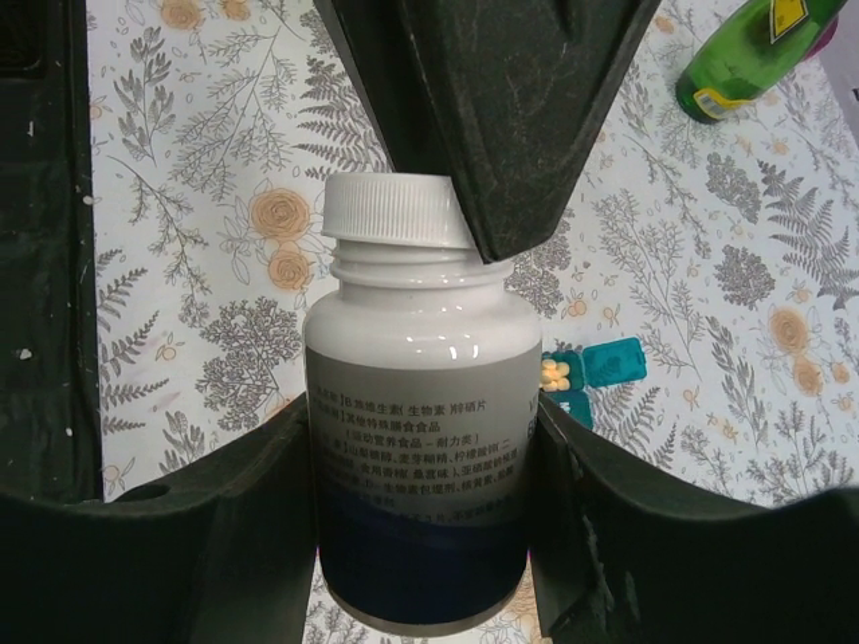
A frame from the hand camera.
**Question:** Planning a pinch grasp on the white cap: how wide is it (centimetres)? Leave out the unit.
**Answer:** 1.2

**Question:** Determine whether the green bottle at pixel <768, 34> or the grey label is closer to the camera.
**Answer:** grey label

